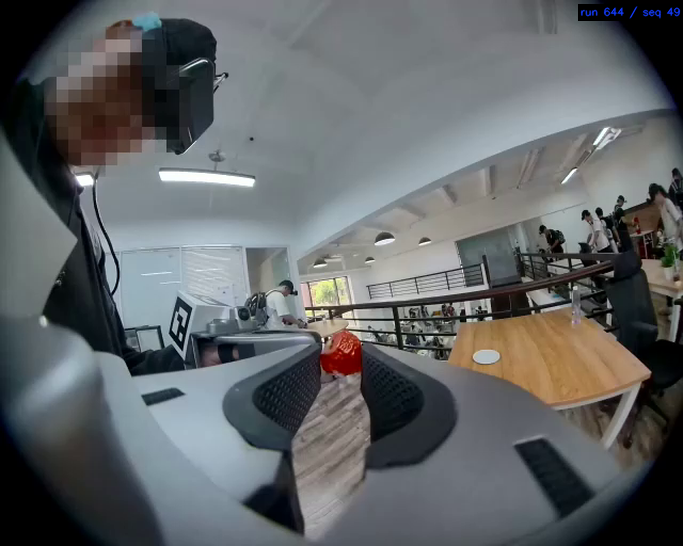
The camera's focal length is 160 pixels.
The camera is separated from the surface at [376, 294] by 7.70 m.
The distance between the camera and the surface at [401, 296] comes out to 6.74 m.
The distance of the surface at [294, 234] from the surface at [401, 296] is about 5.47 m.
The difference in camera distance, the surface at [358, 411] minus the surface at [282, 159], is -0.83 m.
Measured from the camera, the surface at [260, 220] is 2.50 m away.
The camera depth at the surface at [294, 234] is 2.83 m.
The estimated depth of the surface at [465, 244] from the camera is 4.81 m.
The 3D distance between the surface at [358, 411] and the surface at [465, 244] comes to 5.93 m.
